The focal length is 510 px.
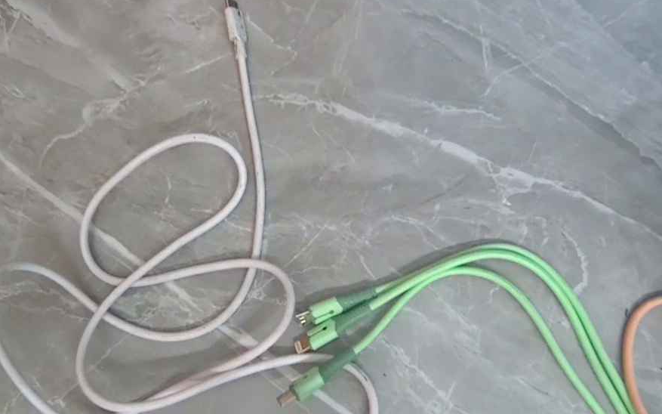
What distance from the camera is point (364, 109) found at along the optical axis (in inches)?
10.39

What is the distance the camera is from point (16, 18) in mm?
297

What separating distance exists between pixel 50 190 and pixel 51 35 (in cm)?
9.0

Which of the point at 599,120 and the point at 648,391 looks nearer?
the point at 648,391

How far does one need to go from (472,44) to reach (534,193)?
0.078 metres

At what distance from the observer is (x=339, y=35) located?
0.277 metres

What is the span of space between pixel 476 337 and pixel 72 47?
0.860 ft

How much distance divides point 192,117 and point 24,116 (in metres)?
0.099

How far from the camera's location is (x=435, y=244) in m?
0.243

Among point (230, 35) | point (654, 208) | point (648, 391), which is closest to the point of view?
point (648, 391)

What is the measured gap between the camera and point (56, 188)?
0.867ft

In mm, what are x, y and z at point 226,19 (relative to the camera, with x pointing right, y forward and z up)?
(-57, 275, 93)

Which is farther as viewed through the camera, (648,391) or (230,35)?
(230,35)

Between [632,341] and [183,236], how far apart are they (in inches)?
8.18

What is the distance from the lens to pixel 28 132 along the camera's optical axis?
275 millimetres

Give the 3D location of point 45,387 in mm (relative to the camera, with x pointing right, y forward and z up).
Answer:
(-141, 236, -83)

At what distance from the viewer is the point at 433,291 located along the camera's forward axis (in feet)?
0.777

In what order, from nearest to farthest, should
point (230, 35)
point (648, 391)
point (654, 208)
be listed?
point (648, 391) < point (654, 208) < point (230, 35)

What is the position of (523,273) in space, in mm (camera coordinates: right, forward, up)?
(87, 236, -29)

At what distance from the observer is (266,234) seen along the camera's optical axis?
25.0cm

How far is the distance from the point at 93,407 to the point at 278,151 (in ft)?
0.486

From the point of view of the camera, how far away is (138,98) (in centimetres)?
27.5
